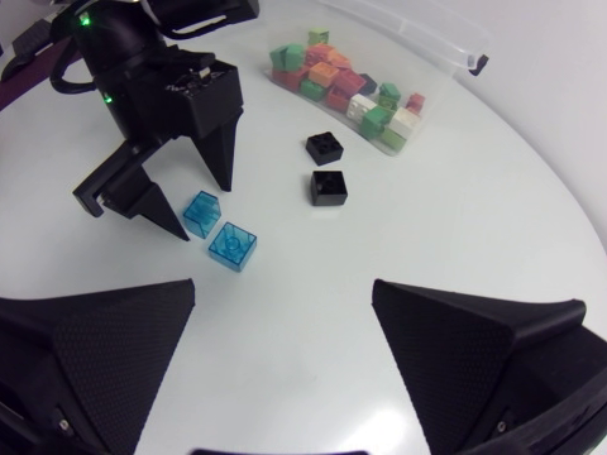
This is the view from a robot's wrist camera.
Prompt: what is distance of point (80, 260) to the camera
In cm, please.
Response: About 22.9 cm from the camera.

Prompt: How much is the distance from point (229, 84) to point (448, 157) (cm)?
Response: Estimated: 34.4 cm.

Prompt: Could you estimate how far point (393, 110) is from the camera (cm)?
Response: Somewhere near 29.8 cm.

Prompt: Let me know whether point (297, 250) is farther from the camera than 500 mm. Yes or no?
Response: No.

